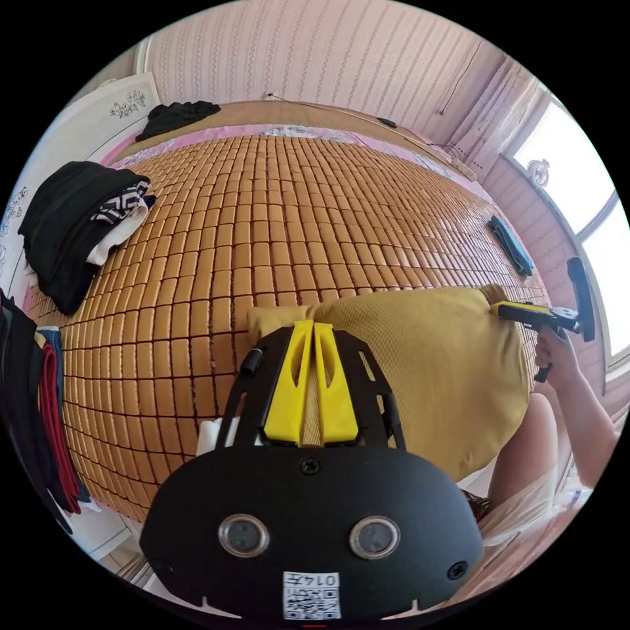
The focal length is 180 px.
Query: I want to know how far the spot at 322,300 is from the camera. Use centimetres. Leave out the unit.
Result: 20.1
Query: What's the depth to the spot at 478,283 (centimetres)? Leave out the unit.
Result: 29.0
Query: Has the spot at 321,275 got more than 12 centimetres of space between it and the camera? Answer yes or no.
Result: Yes.
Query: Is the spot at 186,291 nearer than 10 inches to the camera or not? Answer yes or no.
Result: Yes.
